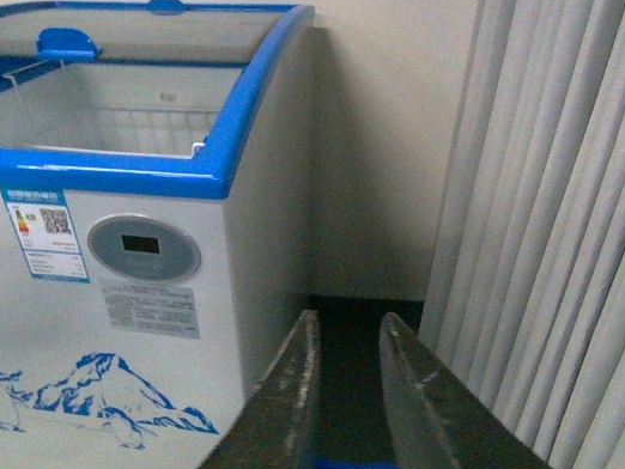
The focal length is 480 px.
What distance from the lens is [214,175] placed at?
16.98 inches

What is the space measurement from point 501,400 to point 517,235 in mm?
273

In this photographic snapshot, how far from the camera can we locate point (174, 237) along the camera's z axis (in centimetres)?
47.1

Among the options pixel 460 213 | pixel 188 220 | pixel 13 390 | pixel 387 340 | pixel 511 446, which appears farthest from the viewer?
pixel 460 213

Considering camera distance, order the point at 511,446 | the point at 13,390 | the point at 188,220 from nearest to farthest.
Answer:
the point at 511,446
the point at 188,220
the point at 13,390

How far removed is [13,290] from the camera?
1.774 feet

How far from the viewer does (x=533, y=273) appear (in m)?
0.632

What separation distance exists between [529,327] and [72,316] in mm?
582

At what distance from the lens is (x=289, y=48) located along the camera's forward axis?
0.705m

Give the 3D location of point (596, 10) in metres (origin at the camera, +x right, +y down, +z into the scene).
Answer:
(0.282, -0.222, 0.465)

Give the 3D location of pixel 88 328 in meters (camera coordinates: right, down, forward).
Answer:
(-0.263, 0.110, 0.556)

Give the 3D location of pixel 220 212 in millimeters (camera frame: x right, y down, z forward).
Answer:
(-86, -21, 449)

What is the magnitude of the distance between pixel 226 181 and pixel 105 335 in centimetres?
26.3

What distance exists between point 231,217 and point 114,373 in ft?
0.938

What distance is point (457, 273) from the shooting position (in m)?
0.870

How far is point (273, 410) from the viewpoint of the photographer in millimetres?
69

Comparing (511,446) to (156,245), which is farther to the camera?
(156,245)

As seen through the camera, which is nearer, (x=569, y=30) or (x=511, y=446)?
(x=511, y=446)

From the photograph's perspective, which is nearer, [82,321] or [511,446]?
[511,446]

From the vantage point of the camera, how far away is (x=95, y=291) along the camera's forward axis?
20.63 inches

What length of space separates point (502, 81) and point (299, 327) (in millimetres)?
702

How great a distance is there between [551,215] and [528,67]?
0.187 metres

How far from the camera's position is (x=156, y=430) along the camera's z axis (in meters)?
0.641
